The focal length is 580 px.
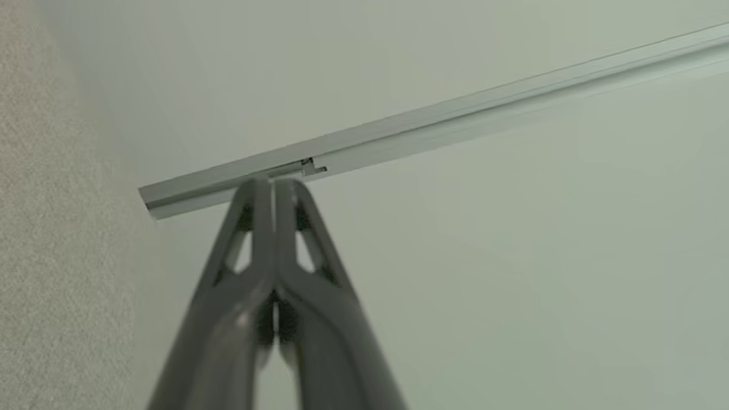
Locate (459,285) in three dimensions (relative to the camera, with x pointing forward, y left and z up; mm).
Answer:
(980, -149, -128)

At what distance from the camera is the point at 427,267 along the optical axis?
37.46 inches

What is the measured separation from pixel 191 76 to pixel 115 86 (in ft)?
0.325

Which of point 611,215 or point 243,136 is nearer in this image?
point 243,136

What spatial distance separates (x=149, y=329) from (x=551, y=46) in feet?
1.990

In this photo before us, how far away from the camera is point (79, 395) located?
28.3cm

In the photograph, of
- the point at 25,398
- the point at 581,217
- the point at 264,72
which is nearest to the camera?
the point at 25,398

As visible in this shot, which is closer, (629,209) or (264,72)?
(264,72)

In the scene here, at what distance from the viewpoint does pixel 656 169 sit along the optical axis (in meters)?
0.904

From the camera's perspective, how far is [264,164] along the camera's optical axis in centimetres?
79.5

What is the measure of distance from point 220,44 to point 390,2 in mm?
213

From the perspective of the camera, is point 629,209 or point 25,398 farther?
point 629,209

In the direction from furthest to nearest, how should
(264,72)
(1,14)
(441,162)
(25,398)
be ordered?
(441,162), (264,72), (1,14), (25,398)

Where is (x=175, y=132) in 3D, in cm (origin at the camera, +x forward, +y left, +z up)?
(74.5, 25.0, 9.5)

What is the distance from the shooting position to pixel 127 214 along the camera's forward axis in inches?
16.18

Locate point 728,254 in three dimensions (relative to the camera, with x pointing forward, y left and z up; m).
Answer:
(1.020, -0.583, -0.077)

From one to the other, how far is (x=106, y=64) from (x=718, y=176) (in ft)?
2.908

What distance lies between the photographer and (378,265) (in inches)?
36.85

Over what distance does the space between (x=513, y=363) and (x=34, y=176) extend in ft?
3.169

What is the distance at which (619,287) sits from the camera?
1.029m

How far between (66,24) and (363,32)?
35.9 cm

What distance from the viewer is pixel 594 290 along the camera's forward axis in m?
1.025

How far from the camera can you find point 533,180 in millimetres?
884
